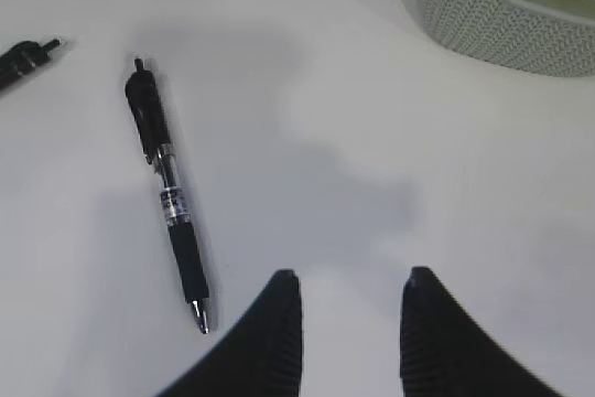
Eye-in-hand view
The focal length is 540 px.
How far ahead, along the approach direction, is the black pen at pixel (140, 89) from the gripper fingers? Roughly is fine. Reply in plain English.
Along where the gripper points, the separation between its tips and the black pen at pixel (140, 89) is 18 centimetres.
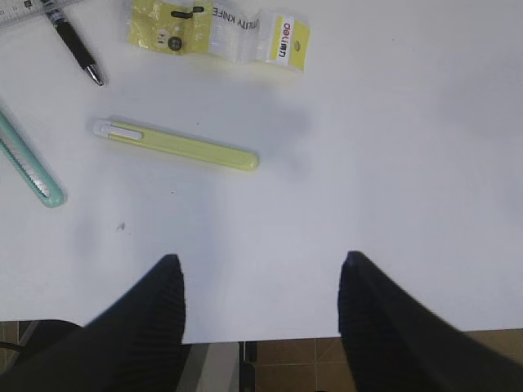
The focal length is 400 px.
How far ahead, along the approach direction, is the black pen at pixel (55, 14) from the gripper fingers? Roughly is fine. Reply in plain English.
Along where the gripper points, the separation between its tips and the black pen at pixel (55, 14) is 24 centimetres.
